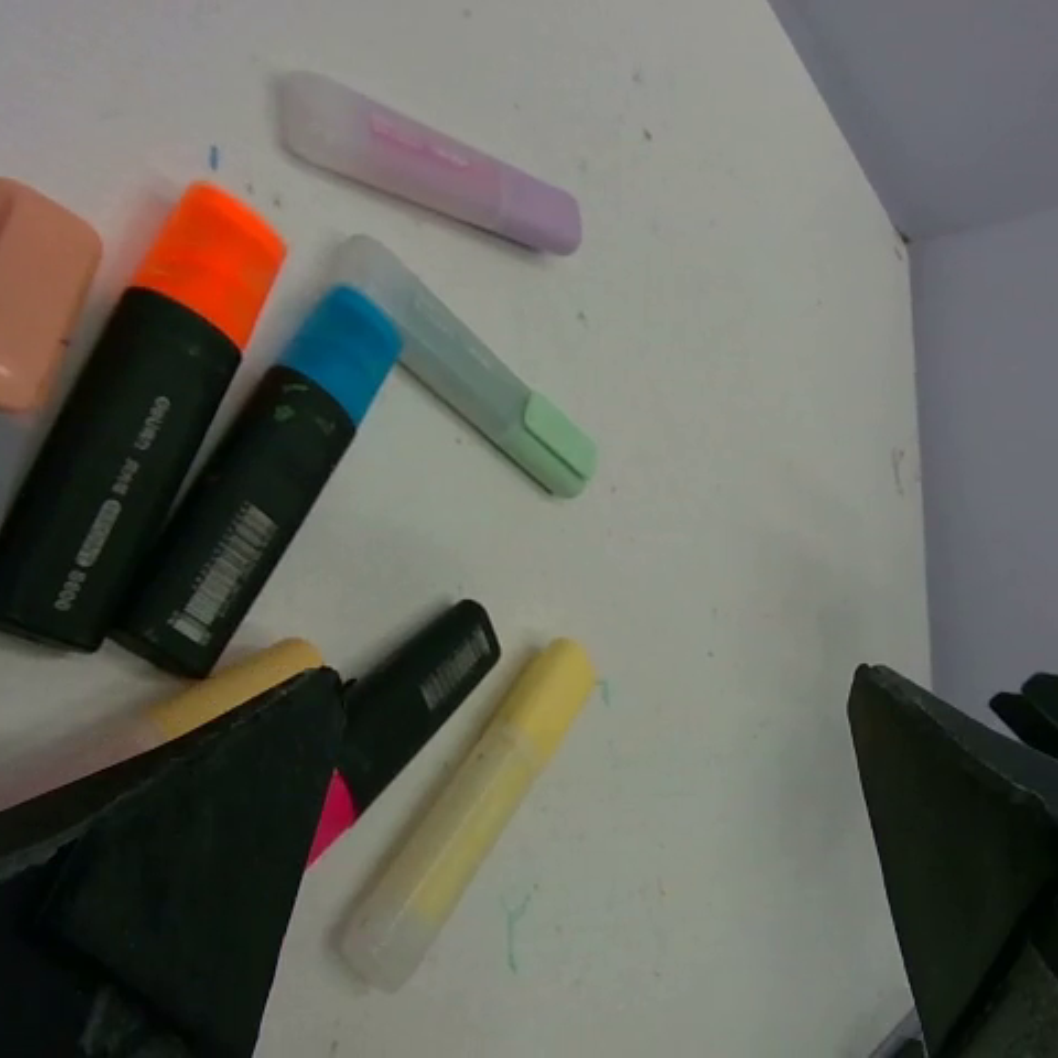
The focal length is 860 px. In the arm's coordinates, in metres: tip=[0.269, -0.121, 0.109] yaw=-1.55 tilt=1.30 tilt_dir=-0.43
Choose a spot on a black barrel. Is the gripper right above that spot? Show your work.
Black barrel: at (89, 519)
Where the gripper would land: (243, 688)
Error right in the image ≈ -0.044 m
Error up in the image ≈ 0.030 m
Image right, in the arm's axes = (cos(yaw), sin(yaw)) = (cos(-1.55), sin(-1.55)) = (0.021, -1.000)
Image up, in the arm's axes = (-sin(yaw), cos(yaw)) = (1.000, 0.021)
Move = error right × image right + error up × image up = -0.044 × (0.021, -1.000) + 0.030 × (1.000, 0.021) = (0.029, 0.045) m
New position = tip + move = (0.269, -0.121) + (0.029, 0.045) = (0.298, -0.076) m
Length of the move = √(0.029² + 0.045²) = 0.054 m
Lined up (within 0.02 m)? 0.054 ≥ 0.02, so no
